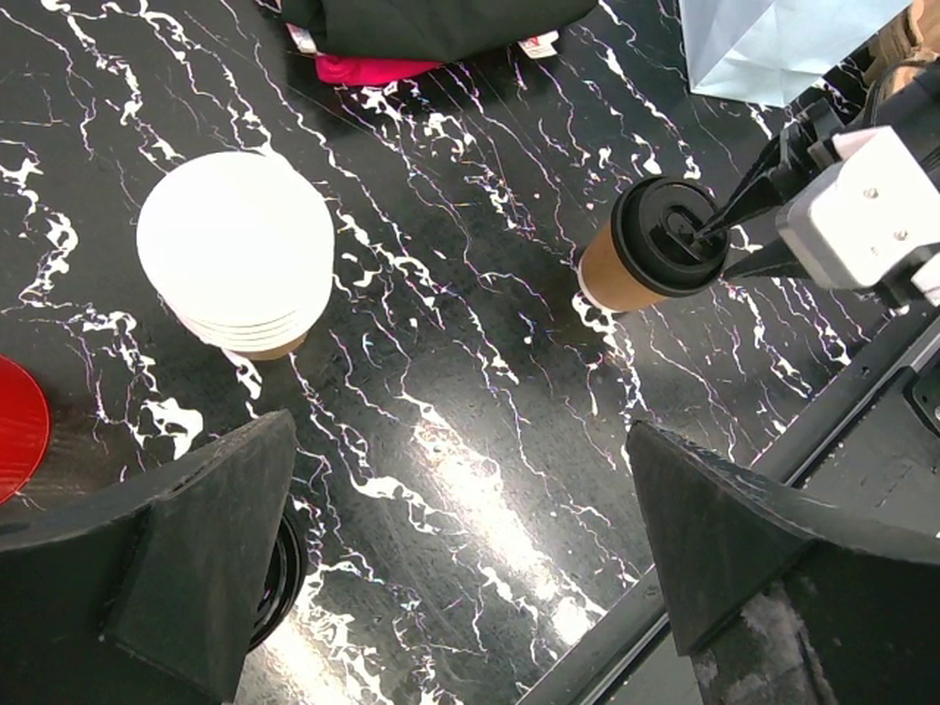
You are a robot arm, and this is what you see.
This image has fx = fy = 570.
**The distance from the gripper fingertips to the black lid located at 657,216 is what? Answer in metres. Answer in JSON.**
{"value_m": 0.287}

